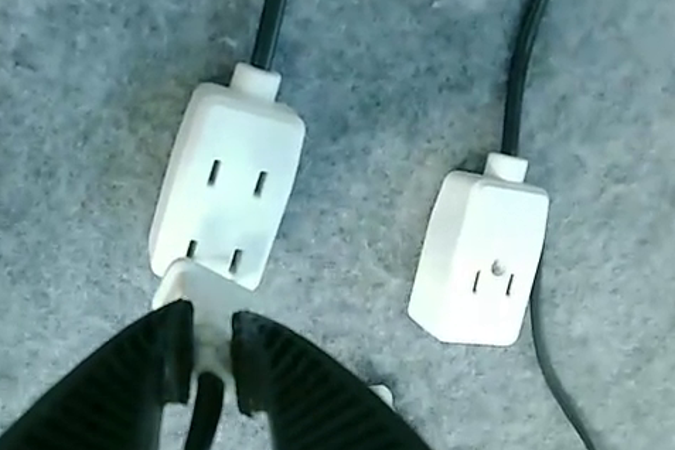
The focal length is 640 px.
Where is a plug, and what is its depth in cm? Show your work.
Position in the image: (481, 249)
Endpoints: (458, 342), (505, 155)
Size in pixels = √((505 − 458)² + (342 − 155)²) = 193 px
Physical size ≈ 5.7 cm
Distance from the camera = focal length × physical size ÷ size in pixels = 640 × 5.7 ÷ 193 = 18.9 cm
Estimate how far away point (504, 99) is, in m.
0.19
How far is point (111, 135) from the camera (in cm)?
16.2
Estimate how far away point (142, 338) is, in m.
0.11
